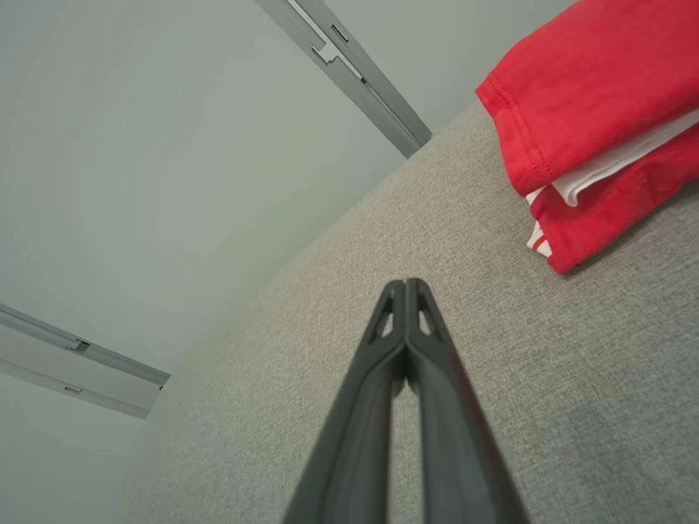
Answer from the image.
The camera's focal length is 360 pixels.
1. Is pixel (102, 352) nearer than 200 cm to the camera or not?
Yes
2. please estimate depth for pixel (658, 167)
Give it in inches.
Around 5.3 in
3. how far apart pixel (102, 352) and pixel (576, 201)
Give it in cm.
Around 103.0 cm
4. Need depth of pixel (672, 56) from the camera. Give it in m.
Around 0.125 m
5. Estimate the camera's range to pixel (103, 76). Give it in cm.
Around 57.5 cm
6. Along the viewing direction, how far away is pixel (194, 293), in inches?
Around 32.4 in
